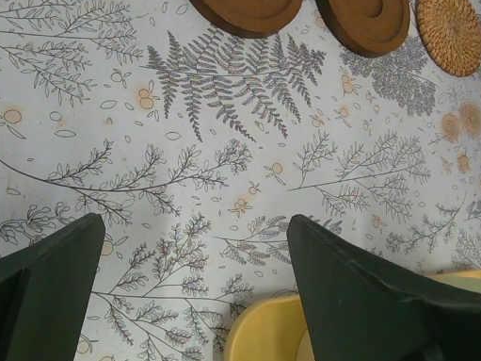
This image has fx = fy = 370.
[request] Is the tan coaster seen at (449, 23) sitting left or right of the fingertips? Use a full sentence.
[reply] To bring the tool in line with the tan coaster seen at (449, 23), nudge it right.
